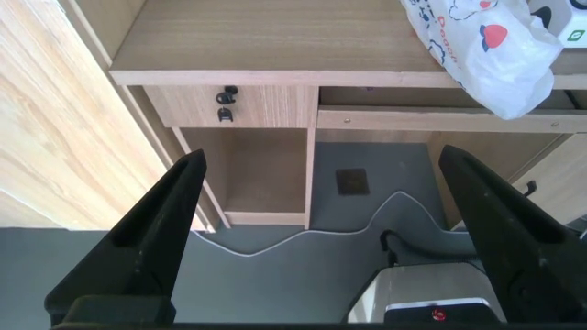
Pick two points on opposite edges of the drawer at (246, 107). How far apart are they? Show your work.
True size ≈ 28.2 cm
Endpoints: (155, 107), (316, 107)
Apparent size = 316 − 155 = 161 px
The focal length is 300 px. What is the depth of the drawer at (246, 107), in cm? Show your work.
Depth = focal length × true size / apparent size = 300 × 28.2 / 161 = 52.5 cm
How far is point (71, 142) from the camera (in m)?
0.595
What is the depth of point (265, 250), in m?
1.015
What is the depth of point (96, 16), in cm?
42.2
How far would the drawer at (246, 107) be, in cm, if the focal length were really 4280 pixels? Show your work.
Depth = focal length × true size / apparent size = 4280 × 28.2 / 161 = 749.7 cm
